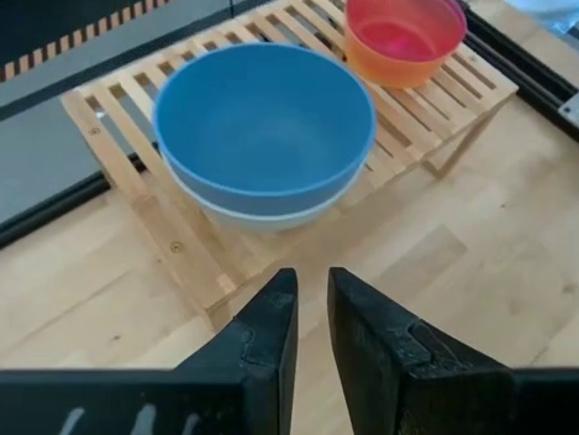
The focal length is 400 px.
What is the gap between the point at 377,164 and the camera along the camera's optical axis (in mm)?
370

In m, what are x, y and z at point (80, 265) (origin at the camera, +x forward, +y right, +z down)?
(0.470, -0.249, 0.057)

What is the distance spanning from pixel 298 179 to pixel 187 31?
1828 millimetres

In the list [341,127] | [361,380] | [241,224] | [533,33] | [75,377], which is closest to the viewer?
[75,377]

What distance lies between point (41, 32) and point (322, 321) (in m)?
1.945

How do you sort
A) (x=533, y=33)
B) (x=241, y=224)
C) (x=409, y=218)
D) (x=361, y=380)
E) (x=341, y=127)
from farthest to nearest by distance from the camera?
(x=533, y=33) → (x=409, y=218) → (x=341, y=127) → (x=241, y=224) → (x=361, y=380)

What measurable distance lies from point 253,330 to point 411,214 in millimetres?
503

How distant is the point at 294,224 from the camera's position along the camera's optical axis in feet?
0.908

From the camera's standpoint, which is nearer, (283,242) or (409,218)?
(283,242)

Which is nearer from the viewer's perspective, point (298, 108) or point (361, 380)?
point (361, 380)

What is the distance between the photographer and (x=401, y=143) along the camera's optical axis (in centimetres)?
38.7

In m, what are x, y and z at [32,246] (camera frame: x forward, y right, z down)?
(0.475, -0.311, 0.035)

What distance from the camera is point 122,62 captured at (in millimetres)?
1739

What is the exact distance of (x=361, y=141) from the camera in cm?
28.3

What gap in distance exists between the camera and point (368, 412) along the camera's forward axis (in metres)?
0.077

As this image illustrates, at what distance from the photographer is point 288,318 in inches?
2.96

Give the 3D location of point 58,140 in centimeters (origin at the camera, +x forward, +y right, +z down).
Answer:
(152.7, -89.7, -30.0)

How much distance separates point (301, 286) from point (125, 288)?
208mm

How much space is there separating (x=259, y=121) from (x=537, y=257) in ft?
1.397

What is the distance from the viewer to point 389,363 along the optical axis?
0.214 ft

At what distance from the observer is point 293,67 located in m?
0.316

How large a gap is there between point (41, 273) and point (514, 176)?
0.645 m

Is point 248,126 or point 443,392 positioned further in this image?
point 248,126
